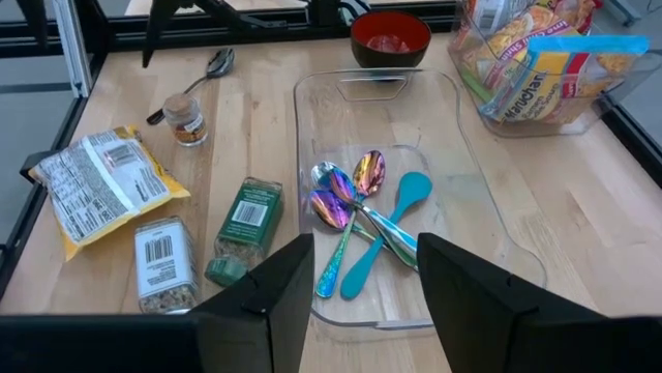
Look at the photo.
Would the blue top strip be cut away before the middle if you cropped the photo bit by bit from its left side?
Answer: no
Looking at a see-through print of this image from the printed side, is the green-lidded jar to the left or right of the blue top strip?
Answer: left
